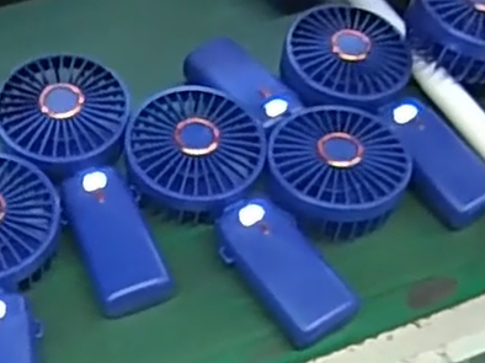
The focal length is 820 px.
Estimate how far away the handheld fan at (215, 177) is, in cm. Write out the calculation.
Endpoints: (141, 104), (355, 313)
True size ≈ 18.2 cm
Size in pixels = √((355 - 141)² + (313 - 104)²) = 299 px
Depth = focal length × true size / size in pixels = 820 × 18.2 / 299 = 49.9 cm
